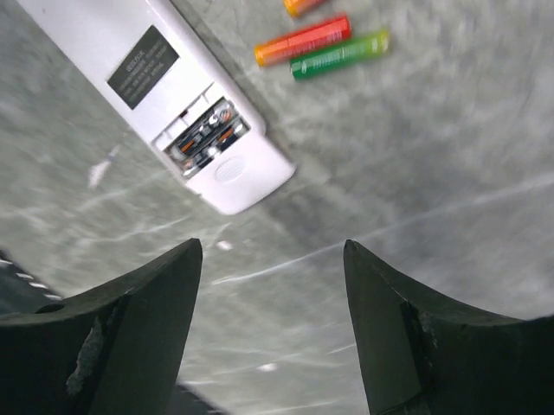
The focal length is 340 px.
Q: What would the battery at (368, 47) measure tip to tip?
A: 4.3 cm
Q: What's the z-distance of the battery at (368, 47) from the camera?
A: 14.2 cm
